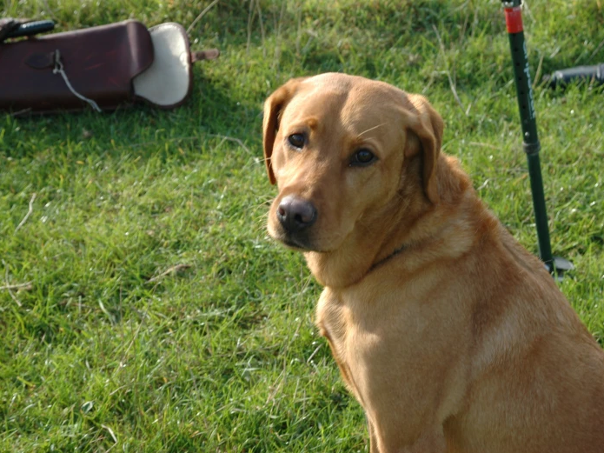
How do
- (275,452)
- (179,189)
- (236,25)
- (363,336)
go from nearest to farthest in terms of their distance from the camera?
(363,336) < (275,452) < (179,189) < (236,25)

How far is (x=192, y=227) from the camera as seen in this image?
15.7 feet

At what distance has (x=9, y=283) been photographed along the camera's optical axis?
4.30m

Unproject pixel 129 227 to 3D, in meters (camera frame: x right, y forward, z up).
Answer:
(-1.05, 4.70, -0.01)

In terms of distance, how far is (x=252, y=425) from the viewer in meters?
3.57

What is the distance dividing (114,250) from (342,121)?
7.07 ft

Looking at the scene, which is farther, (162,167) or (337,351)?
(162,167)

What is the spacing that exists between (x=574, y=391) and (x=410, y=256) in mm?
755

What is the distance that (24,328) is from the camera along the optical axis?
4068 millimetres

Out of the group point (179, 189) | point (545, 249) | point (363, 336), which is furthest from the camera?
point (179, 189)

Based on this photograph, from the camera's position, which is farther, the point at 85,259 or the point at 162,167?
the point at 162,167

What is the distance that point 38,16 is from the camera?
20.8 ft

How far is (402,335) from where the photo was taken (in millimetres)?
2797

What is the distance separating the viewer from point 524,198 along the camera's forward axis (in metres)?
4.81

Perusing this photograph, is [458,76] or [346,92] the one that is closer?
[346,92]

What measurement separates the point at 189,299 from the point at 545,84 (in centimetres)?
324

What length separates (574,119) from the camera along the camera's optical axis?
544cm

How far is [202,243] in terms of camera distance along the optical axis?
4648 mm

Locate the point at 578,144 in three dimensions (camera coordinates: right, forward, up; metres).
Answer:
(1.89, 5.24, 0.56)

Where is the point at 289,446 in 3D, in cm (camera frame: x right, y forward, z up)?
(-6, 353, -101)

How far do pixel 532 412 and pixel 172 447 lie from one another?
1621 mm

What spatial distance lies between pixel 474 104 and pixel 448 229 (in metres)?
2.87

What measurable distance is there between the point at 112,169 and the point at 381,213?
2.79 m
